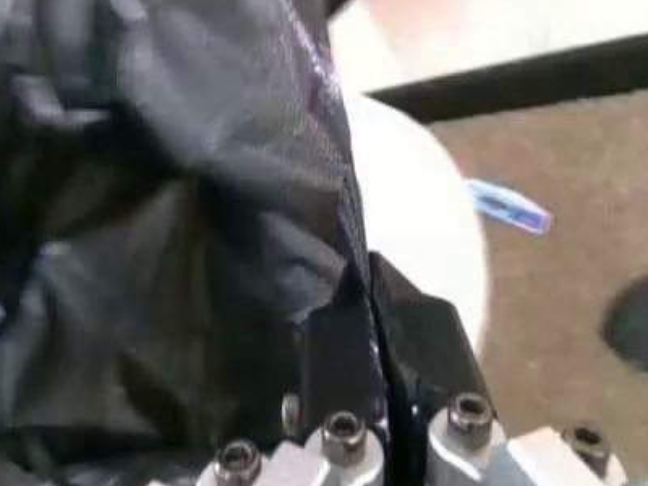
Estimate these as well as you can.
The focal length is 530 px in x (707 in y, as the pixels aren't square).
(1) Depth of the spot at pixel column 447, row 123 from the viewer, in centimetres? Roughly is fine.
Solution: That's 62 centimetres.
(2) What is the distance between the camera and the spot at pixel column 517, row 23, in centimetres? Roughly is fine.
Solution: Its depth is about 51 centimetres.
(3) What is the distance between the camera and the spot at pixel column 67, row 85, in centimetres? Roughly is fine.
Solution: Depth: 19 centimetres.
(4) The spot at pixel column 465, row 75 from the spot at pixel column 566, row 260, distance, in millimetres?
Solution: approx 180 millimetres
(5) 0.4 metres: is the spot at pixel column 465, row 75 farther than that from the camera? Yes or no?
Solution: yes
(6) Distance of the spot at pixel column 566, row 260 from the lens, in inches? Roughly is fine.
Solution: 20 inches.
